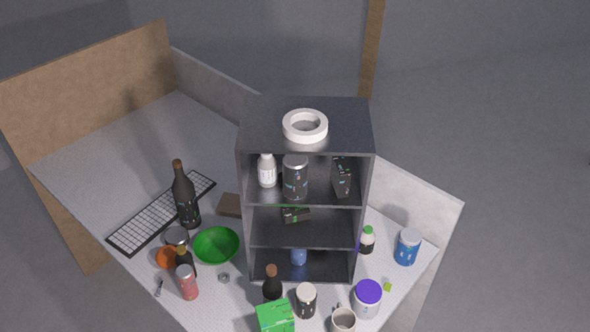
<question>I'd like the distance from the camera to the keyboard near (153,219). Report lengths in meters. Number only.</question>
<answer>1.59</answer>
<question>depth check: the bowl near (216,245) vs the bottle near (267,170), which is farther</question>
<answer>bowl</answer>
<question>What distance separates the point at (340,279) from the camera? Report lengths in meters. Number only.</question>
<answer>1.42</answer>
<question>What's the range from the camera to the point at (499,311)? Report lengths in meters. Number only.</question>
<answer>2.24</answer>
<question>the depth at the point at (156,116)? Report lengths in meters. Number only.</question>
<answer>2.06</answer>
